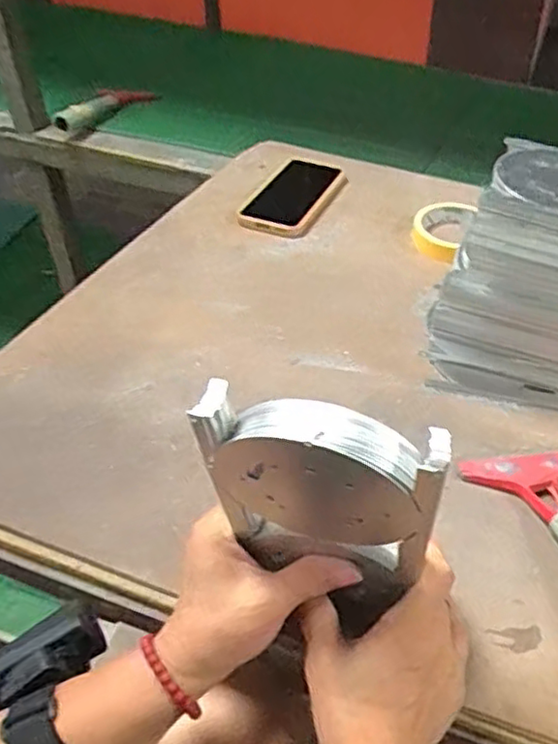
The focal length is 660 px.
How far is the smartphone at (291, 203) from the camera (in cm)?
78.6
